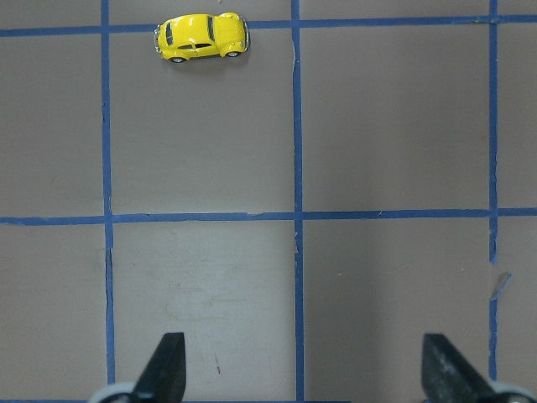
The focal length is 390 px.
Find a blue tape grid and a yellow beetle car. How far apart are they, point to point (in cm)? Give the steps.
Blue tape grid: pixel (299, 216), depth ~ 48.9 cm
Yellow beetle car: pixel (185, 38), depth ~ 45.2 cm
Offset in the image plane ~ 24.8 cm
Depth offset = 48.9 - 45.2 = 3.7 cm
Distance = sqrt(offset in the image plane**2 + depth offset**2) = sqrt(24.8**2 + 3.7**2) = 25.1 cm
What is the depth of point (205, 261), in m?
0.49
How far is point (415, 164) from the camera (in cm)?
48.5
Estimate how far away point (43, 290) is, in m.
0.50
